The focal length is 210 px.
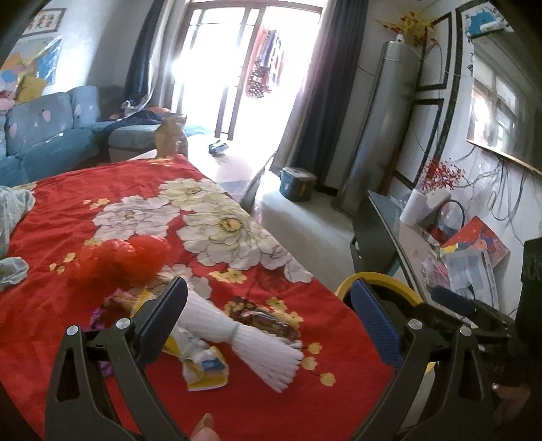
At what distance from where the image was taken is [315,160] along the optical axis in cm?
198.6

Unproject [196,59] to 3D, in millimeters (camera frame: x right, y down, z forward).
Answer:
(-931, -2071, 1913)

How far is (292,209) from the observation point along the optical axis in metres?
1.800

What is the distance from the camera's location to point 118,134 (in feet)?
4.582

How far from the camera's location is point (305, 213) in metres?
1.780

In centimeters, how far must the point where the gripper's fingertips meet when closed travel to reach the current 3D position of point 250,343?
8.1

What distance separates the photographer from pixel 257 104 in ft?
8.550

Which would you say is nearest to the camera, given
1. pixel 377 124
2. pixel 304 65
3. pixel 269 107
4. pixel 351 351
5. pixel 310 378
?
pixel 310 378

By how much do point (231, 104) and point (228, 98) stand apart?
7.9cm

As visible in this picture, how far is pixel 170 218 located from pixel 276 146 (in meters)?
1.897

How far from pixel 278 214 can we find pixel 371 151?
0.986 meters

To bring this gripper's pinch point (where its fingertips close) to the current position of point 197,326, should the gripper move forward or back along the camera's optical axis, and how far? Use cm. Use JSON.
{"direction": "forward", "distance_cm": 3.6}

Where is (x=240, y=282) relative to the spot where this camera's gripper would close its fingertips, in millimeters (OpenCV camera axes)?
(-38, 43, 132)

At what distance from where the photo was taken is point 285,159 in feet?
6.757

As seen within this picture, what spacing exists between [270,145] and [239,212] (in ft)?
6.944

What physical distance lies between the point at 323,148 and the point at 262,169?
0.994 m

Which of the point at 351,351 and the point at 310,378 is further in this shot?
the point at 351,351

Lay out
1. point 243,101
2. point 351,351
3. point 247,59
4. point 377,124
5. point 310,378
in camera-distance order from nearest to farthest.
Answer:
point 310,378 → point 351,351 → point 377,124 → point 247,59 → point 243,101

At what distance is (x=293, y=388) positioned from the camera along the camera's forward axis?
153 mm

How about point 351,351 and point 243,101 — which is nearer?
point 351,351

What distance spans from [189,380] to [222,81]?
2675 millimetres

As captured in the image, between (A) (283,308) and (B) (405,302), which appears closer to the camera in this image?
(A) (283,308)

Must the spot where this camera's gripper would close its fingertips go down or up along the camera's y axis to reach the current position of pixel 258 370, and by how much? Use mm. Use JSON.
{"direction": "down", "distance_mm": 97}

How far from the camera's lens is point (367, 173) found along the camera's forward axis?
5.610ft

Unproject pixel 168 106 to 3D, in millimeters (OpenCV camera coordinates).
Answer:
(-1324, -1530, 2191)

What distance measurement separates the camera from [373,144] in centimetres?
156.1

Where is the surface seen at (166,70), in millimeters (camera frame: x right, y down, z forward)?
(-1307, -1930, 1864)
